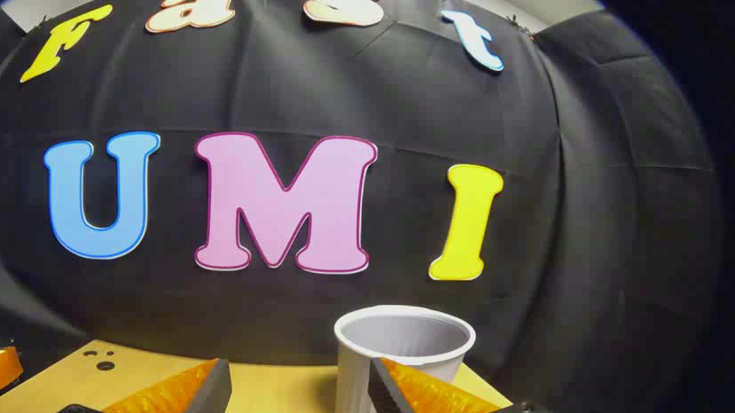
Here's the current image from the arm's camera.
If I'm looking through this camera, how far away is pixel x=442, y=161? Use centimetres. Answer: Looking through the camera, pixel x=442, y=161 is about 62.4 centimetres away.
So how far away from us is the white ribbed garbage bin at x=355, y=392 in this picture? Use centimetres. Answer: The white ribbed garbage bin at x=355, y=392 has a depth from the camera of 33.2 centimetres.
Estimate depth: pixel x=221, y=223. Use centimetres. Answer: Pixel x=221, y=223 is at a depth of 48.1 centimetres.
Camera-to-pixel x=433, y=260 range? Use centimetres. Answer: Pixel x=433, y=260 sits 63.6 centimetres from the camera.
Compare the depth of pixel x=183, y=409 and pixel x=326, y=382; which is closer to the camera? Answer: Between pixel x=183, y=409 and pixel x=326, y=382, the one more in the foreground is pixel x=183, y=409.
